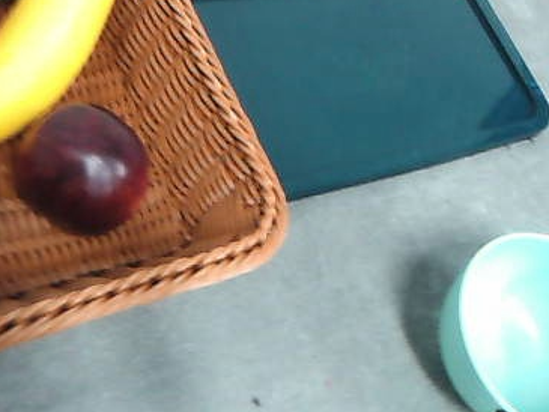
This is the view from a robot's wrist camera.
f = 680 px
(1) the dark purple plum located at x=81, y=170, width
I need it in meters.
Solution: roughly 0.057 m
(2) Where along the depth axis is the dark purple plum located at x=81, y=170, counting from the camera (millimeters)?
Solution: roughly 303 mm
